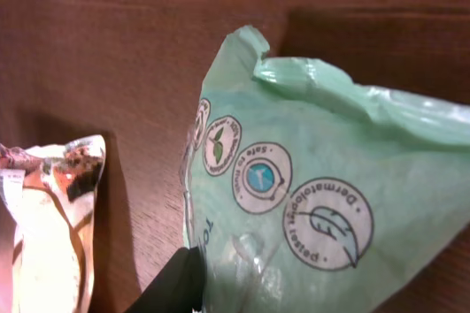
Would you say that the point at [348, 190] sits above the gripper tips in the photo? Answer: Yes.
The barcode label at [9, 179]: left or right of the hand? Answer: Left.
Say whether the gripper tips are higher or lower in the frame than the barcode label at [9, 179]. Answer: Lower.
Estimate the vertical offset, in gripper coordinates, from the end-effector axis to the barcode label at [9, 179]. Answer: Down: 3.2cm.
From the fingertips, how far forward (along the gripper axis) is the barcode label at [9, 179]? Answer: 11.4cm.
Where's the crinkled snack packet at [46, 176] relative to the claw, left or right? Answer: Left.
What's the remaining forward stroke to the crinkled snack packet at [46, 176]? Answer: 9.4cm.
